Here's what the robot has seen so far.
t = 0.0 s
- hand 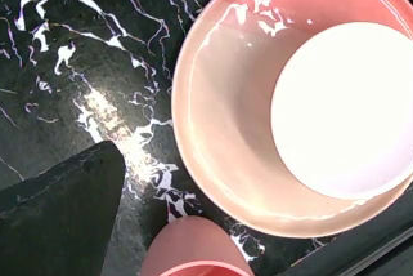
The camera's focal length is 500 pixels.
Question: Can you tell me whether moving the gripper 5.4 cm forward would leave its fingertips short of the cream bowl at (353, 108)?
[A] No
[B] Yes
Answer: B

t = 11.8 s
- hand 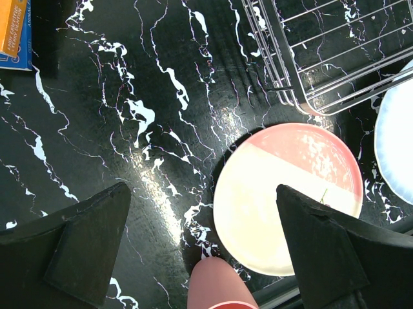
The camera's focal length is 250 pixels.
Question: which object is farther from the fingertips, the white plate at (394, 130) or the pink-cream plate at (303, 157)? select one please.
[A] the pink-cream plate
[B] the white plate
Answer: B

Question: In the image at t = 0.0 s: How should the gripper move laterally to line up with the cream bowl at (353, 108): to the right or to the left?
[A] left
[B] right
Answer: B

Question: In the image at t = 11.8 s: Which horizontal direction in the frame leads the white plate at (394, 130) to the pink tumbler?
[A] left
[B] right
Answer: A

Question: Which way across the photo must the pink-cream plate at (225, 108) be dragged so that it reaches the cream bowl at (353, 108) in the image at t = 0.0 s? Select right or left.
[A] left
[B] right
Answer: B

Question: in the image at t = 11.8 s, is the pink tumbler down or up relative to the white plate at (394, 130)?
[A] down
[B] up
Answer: A

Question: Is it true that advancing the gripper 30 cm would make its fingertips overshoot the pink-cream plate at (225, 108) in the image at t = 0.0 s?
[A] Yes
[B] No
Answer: A

